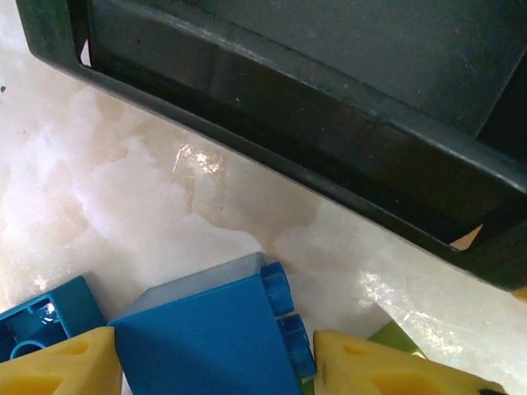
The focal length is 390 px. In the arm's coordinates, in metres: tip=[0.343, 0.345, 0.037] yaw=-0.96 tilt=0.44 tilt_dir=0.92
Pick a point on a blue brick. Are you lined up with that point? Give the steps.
Blue brick: pixel (65, 312)
Spot straight below the gripper: (216, 350)
Error right in the image: about -0.043 m
Error up in the image: about 0.005 m
Image right, in the arm's axes = (cos(yaw), sin(yaw)) = (cos(-0.96), sin(-0.96)) = (0.574, -0.819)
Image up, in the arm's axes = (-sin(yaw), cos(yaw)) = (0.819, 0.574)
Move = error right * image right + error up * image up = -0.043 * (0.574, -0.819) + 0.005 * (0.819, 0.574) = (-0.021, 0.038) m
New position = tip + move = (0.343, 0.345) + (-0.021, 0.038) = (0.322, 0.383) m
Length of the move = sqrt((-0.021)^2 + 0.038^2) = 0.043 m
Lined up (within 0.02 m)? 0.043 >= 0.02, so no
